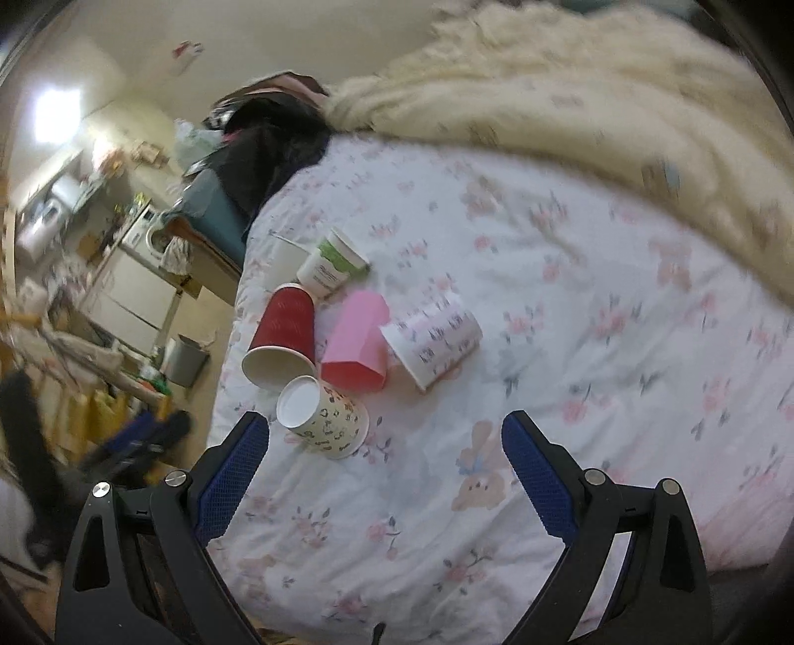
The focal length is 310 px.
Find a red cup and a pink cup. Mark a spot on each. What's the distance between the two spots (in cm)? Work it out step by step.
Red cup: pixel (283, 338), depth: about 32.2 cm
Pink cup: pixel (358, 343), depth: about 28.7 cm
Offset in the image plane: about 8.5 cm
Depth offset = 32.2 - 28.7 = 3.5 cm
Total distance = sqrt(offset in the image plane^2 + depth offset^2) = sqrt(8.5^2 + 3.5^2) = 9.2 cm
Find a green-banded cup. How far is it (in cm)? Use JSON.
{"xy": [333, 263], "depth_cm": 38.6}
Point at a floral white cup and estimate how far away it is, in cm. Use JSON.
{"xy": [434, 343], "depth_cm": 24.6}
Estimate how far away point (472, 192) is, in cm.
39.9
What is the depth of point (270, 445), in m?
0.331
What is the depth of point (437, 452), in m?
0.250
